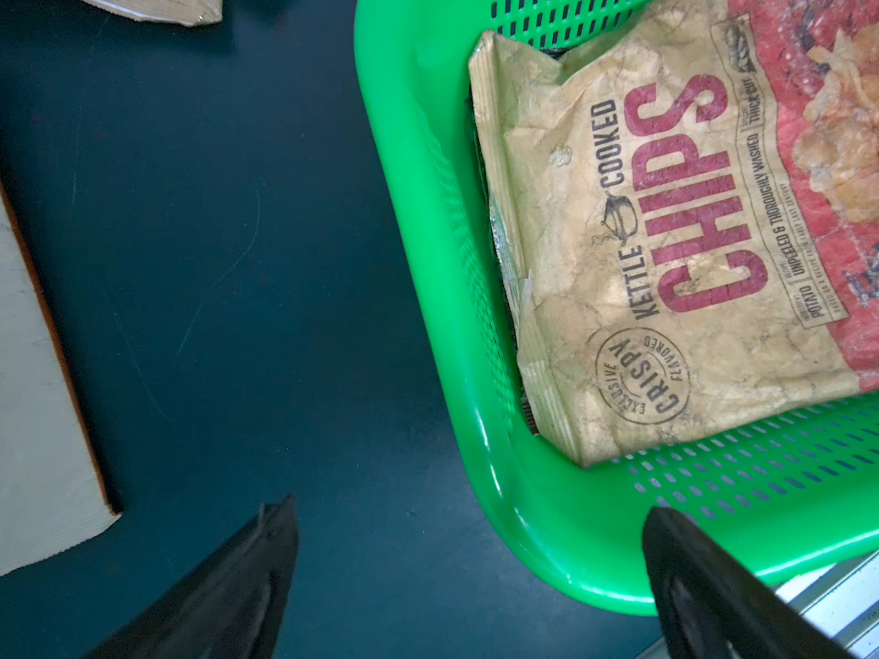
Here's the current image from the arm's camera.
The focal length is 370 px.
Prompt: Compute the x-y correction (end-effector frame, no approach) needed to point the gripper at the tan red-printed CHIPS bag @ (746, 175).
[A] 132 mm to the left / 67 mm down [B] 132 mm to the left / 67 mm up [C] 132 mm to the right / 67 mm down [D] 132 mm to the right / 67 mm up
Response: D

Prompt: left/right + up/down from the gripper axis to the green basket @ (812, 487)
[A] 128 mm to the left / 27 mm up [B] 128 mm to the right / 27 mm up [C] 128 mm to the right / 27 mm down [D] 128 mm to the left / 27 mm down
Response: C

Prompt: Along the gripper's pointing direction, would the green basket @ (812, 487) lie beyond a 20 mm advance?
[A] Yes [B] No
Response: A

